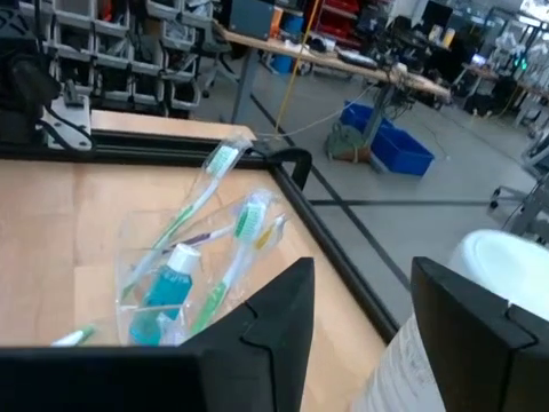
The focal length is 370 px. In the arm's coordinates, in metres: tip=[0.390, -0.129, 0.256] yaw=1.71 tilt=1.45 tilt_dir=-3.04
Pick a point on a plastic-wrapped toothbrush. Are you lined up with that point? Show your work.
Plastic-wrapped toothbrush: pixel (222, 160)
Spot straight below the gripper: below the image
Error right in the image ≈ -0.085 m
Error up in the image ≈ 0.220 m
Image right, in the arm's axes = (cos(yaw), sin(yaw)) = (cos(1.71), sin(1.71)) = (-0.139, 0.990)
Image up, in the arm's axes = (-sin(yaw), cos(yaw)) = (-0.990, -0.139)
Move = error right × image right + error up × image up = -0.085 × (-0.139, 0.990) + 0.220 × (-0.990, -0.139) = (-0.206, -0.115) m
Goal = tip + move = (0.390, -0.129) + (-0.206, -0.115) = (0.184, -0.244) m
Length of the move = √((-0.206)² + (-0.115)²) = 0.236 m
Lined up (within 0.02 m)? 0.236 ≥ 0.02, so no
